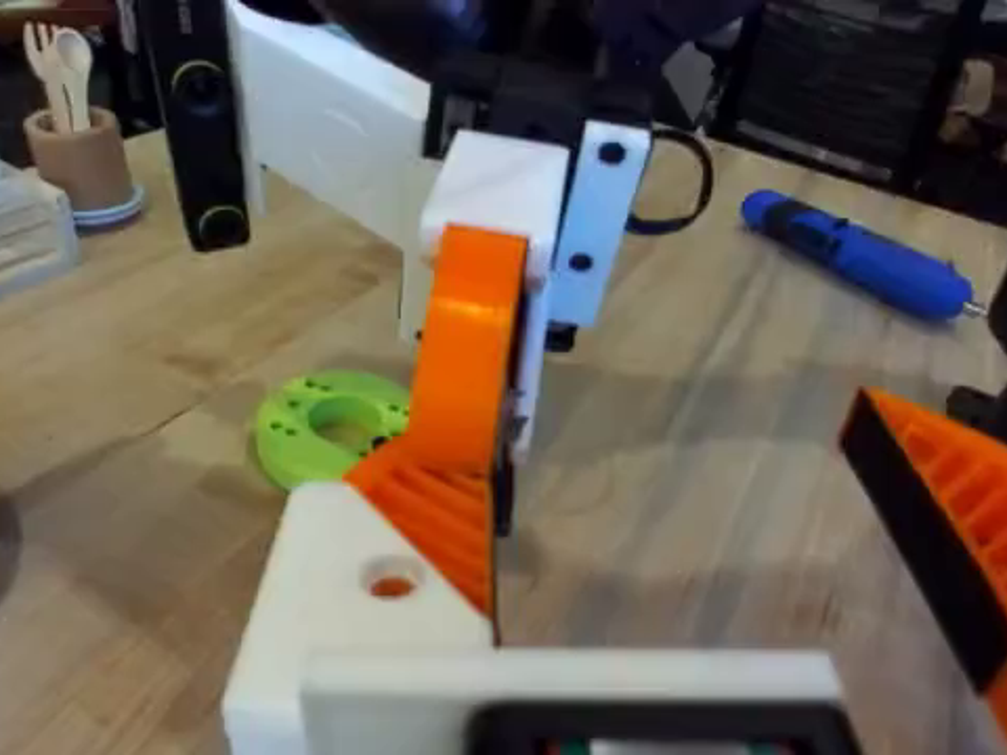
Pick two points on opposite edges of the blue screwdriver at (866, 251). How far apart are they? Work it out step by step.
Actual size ≈ 4.3 cm
Opposite edges: (853, 283), (875, 233)
Size in pixels = √((875 − 853)² + (283 − 233)²) = 55 px
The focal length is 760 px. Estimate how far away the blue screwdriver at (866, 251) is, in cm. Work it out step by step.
Distance = focal length × actual size ÷ size in pixels = 760 × 4.3 ÷ 55 = 59.4 cm
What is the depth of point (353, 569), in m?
0.108
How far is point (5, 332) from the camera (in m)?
0.445
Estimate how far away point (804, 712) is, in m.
0.080
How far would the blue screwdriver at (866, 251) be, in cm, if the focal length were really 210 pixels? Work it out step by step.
Distance = focal length × actual size ÷ size in pixels = 210 × 4.3 ÷ 55 = 16.4 cm
